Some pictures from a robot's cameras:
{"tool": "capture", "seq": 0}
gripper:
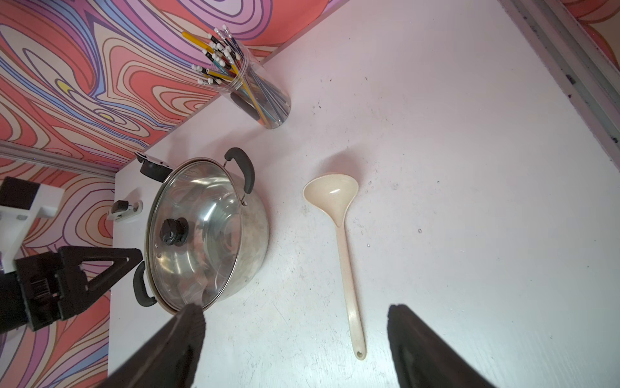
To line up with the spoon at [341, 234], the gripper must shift right.
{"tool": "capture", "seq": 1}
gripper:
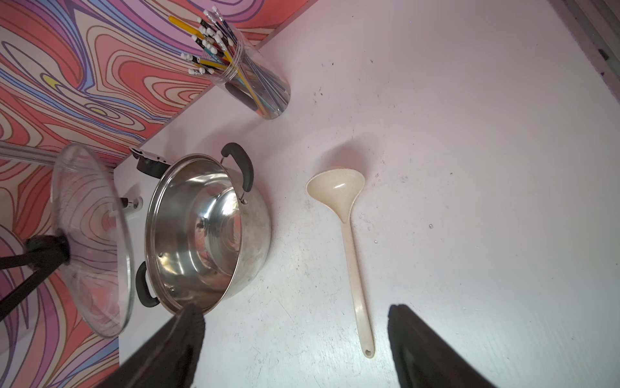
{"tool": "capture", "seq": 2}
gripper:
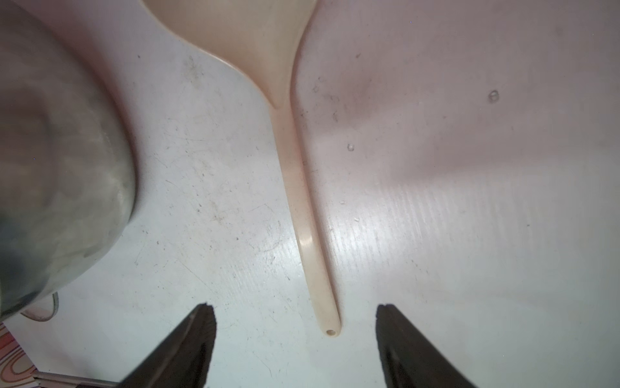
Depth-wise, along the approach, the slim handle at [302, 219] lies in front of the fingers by 0.081 m.
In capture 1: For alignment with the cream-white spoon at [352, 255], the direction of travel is right.
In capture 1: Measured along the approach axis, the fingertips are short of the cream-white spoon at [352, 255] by 0.211 m.
